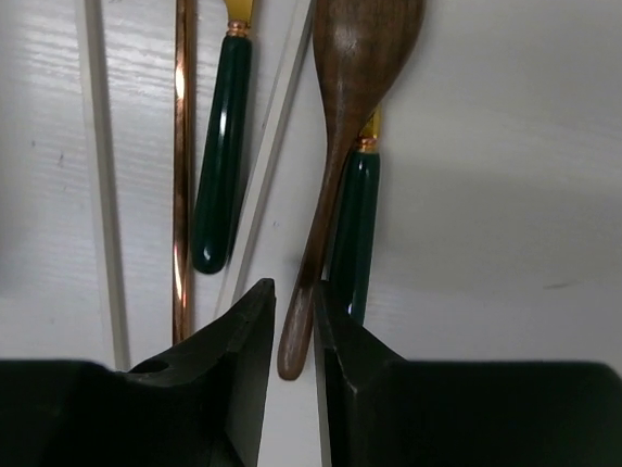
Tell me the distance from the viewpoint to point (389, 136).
14.4 cm
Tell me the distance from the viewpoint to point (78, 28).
13.8 cm
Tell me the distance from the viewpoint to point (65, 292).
17.2 cm
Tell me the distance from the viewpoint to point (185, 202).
15.4 cm
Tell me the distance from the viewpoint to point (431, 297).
16.4 cm
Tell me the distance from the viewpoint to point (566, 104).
13.9 cm
